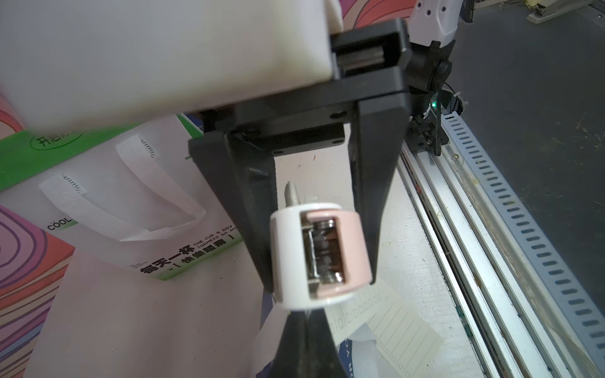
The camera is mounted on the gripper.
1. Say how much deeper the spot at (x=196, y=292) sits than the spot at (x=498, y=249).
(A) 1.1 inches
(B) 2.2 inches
(B)
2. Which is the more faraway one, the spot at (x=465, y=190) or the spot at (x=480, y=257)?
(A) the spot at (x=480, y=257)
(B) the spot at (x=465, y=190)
(B)
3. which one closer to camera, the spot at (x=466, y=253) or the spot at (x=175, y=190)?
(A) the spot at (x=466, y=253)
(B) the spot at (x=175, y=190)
(B)
